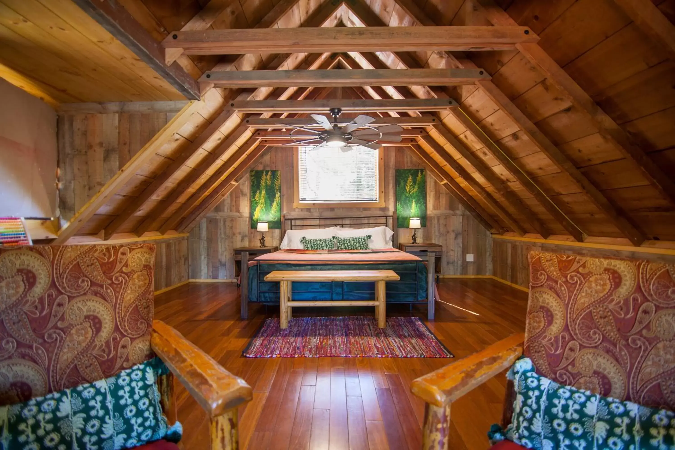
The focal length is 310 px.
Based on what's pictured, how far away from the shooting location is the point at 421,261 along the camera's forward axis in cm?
389

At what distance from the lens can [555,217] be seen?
3.76m

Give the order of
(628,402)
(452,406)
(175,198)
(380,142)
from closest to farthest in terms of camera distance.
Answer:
1. (628,402)
2. (452,406)
3. (175,198)
4. (380,142)

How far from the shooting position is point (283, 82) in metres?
2.90

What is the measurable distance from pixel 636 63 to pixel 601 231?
226cm

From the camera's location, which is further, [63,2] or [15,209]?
[15,209]

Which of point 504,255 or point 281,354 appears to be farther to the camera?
point 504,255

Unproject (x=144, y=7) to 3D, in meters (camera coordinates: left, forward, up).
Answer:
(1.25, 2.00, 1.41)

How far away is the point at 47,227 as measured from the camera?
282 cm

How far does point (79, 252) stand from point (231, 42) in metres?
1.83

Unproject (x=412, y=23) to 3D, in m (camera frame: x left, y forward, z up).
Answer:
(-0.68, 2.81, 1.84)

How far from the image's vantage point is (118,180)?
9.62ft

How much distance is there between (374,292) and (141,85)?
10.5ft

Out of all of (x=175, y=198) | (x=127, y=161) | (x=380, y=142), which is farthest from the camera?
(x=380, y=142)

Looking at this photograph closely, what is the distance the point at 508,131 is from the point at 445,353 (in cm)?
229

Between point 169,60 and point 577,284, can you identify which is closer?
point 577,284

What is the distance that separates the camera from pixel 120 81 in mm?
2484

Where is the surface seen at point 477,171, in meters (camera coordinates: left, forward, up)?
(-1.96, 4.31, 0.75)

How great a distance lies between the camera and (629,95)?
202 centimetres

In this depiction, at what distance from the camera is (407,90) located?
13.5 ft

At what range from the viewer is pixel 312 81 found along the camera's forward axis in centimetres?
289

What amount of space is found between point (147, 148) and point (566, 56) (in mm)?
3443

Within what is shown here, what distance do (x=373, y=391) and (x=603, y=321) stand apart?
1524 mm
